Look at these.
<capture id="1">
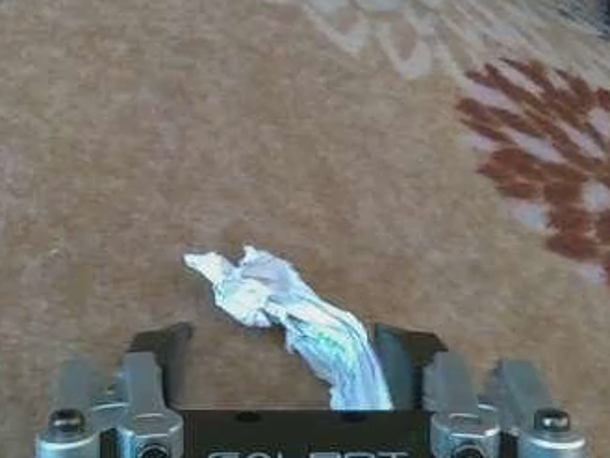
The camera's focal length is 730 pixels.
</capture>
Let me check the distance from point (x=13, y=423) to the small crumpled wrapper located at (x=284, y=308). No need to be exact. About 89 millimeters
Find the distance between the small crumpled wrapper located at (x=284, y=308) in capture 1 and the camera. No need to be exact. About 234 millimeters
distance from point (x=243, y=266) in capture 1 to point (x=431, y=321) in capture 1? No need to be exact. About 75 millimeters
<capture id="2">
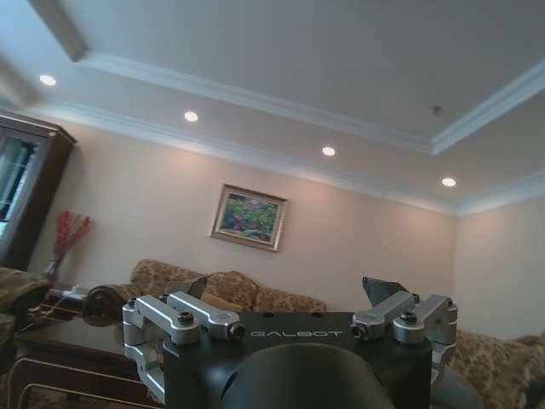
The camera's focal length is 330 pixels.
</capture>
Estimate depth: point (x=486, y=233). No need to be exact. About 3639 millimeters
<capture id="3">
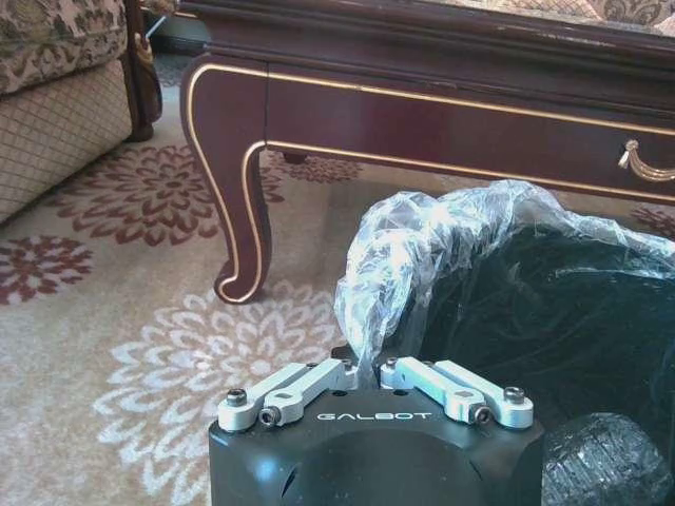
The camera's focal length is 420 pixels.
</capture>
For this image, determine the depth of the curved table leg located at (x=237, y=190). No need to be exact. About 629 millimeters
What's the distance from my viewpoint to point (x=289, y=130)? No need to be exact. About 566 millimeters
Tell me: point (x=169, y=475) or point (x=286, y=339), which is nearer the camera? Point (x=169, y=475)
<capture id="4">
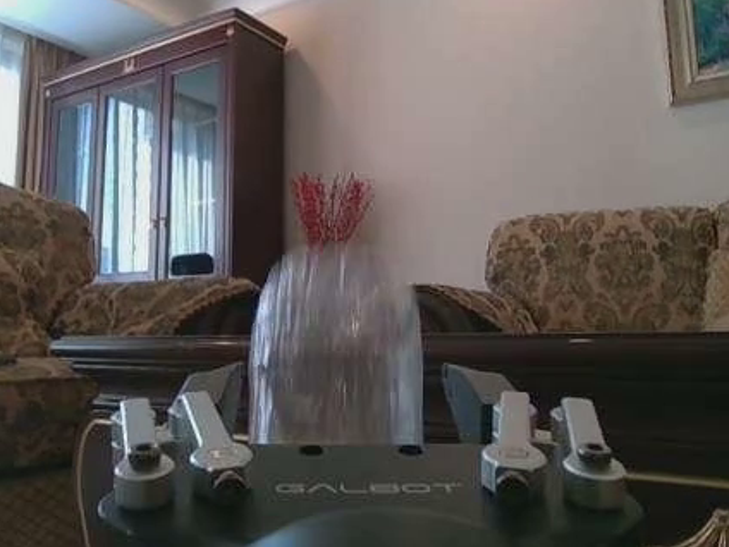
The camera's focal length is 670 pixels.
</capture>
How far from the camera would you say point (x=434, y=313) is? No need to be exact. About 1897 millimeters
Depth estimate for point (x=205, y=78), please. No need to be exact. About 3192 millimeters
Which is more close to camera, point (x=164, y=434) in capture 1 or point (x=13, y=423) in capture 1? Point (x=164, y=434) in capture 1
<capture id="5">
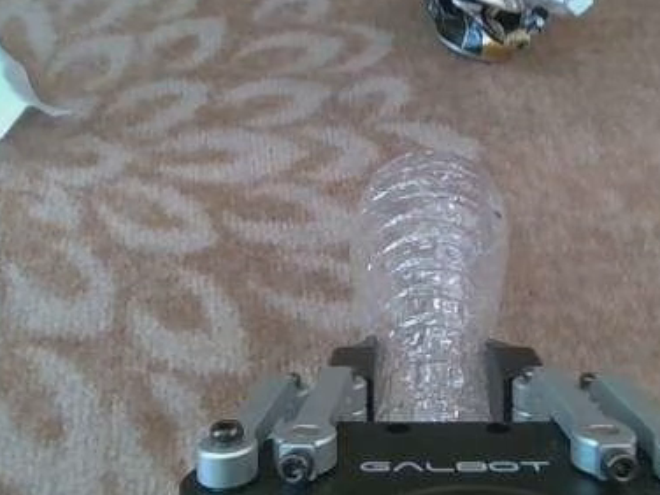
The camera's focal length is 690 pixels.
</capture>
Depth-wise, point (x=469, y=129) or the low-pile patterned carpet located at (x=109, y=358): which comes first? The low-pile patterned carpet located at (x=109, y=358)
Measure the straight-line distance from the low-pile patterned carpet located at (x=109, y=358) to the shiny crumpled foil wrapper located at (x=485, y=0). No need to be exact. About 265 millimeters
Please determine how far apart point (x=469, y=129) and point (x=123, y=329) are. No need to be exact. About 196 millimeters
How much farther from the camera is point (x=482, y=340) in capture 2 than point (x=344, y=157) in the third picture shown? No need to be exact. 1734 millimeters
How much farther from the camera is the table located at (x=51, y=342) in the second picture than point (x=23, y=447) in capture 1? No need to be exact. 1289 millimeters
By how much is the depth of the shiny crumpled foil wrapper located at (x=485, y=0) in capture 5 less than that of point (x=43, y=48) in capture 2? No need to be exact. 2514 millimeters
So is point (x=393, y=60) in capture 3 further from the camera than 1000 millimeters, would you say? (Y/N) N
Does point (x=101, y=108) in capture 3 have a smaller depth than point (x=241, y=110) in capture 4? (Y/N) Y
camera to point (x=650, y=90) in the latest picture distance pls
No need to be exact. About 391 millimeters
